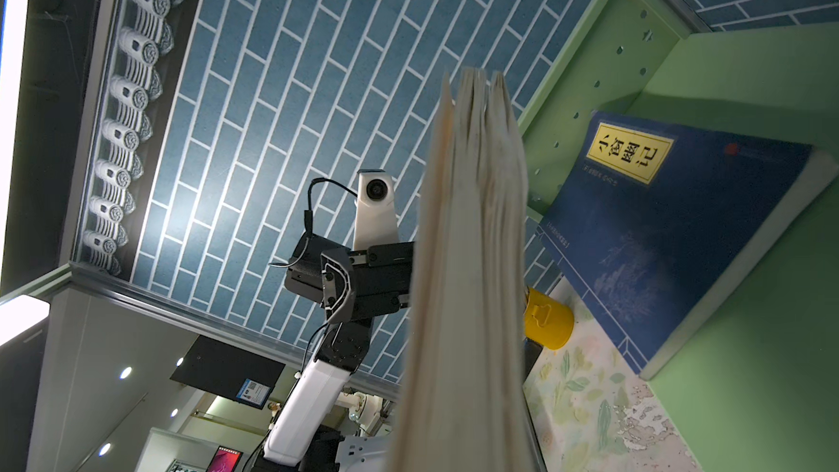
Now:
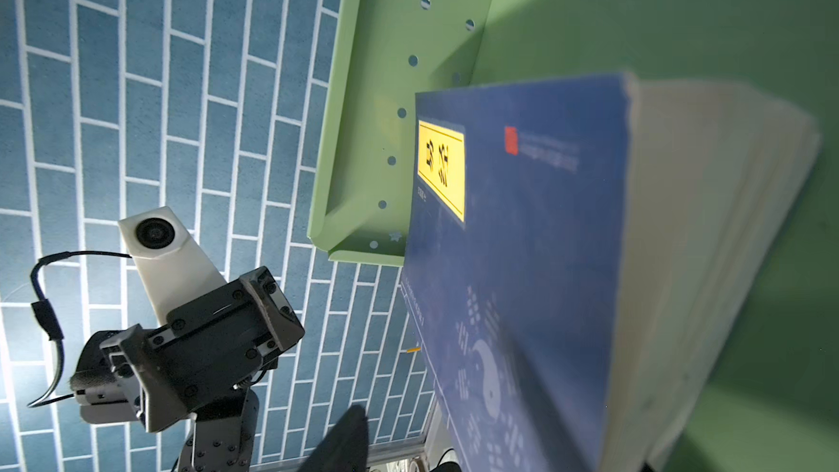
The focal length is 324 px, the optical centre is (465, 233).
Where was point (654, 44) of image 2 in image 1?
[774, 114]
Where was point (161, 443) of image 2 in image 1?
[275, 304]
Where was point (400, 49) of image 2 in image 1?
[592, 75]
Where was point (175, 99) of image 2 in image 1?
[386, 62]
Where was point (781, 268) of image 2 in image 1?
[803, 227]
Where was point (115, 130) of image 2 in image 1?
[344, 72]
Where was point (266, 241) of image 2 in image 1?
[400, 185]
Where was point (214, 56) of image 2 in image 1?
[422, 40]
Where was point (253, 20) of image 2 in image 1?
[456, 22]
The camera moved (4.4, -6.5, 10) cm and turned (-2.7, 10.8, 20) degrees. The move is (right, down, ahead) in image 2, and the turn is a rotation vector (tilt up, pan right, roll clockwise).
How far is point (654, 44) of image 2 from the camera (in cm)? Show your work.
Same point in image 1: (774, 114)
Lens distortion: small, but non-square pixels can throw off triangulation
Estimated depth ≈ 10.4 cm
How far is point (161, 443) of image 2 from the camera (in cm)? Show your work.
Same point in image 1: (275, 304)
Lens distortion: small, but non-square pixels can throw off triangulation
Estimated depth ≈ 58.8 cm
